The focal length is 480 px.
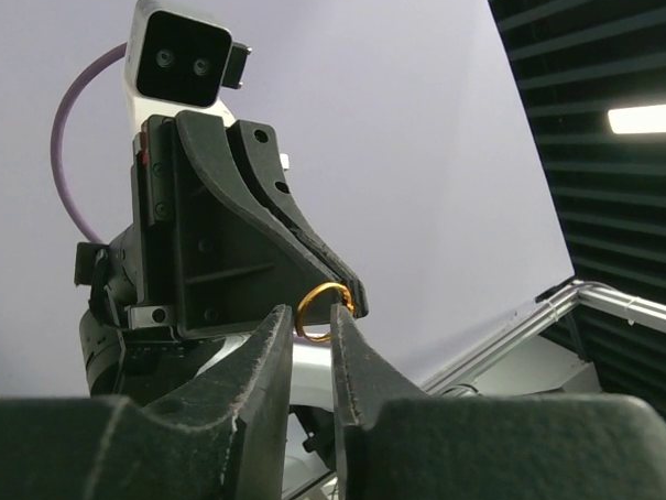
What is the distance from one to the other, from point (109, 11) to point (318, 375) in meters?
0.568

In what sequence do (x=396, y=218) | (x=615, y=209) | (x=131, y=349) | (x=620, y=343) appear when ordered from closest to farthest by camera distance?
(x=131, y=349), (x=396, y=218), (x=615, y=209), (x=620, y=343)

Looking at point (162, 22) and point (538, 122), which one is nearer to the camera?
point (162, 22)

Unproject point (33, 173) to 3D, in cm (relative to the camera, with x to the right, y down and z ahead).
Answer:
(-41.1, -10.5, 64.9)

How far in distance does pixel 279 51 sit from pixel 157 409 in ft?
2.341

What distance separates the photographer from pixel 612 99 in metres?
2.078

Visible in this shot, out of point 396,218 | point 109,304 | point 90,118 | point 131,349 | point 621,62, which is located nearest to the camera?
point 131,349

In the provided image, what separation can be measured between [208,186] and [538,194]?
2.684ft

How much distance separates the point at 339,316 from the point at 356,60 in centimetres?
68.9

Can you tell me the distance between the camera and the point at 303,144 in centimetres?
74.4

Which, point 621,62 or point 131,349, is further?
point 621,62

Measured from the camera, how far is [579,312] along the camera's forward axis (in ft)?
10.302

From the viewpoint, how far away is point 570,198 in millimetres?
2692

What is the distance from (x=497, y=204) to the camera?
0.863 m

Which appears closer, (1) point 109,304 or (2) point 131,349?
(2) point 131,349

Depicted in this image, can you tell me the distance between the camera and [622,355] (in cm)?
299.3

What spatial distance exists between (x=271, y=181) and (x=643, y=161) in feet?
7.958

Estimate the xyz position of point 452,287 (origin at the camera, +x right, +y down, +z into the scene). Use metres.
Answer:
(0.220, 0.070, 0.874)

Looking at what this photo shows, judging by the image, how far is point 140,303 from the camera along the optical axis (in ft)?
0.679

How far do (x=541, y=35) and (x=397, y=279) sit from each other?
75.07 inches

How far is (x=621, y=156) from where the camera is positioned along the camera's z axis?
222.8cm

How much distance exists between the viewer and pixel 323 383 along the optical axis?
0.418m

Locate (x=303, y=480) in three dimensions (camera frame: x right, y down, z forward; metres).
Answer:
(-0.049, 0.376, 0.770)
